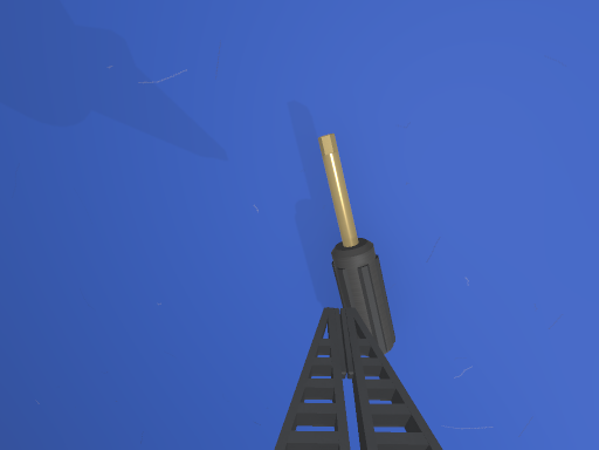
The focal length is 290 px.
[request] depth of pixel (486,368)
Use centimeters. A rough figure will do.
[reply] 20 centimeters from the camera.
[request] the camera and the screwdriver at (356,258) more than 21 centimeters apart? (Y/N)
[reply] N
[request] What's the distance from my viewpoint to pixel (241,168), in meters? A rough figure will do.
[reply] Approximately 0.19 meters.
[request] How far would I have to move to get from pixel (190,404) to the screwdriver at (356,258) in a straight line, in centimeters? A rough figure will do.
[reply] Looks like 21 centimeters.
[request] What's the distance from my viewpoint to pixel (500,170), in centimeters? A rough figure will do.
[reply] It's about 16 centimeters away.
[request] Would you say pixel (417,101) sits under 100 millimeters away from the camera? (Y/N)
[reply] N
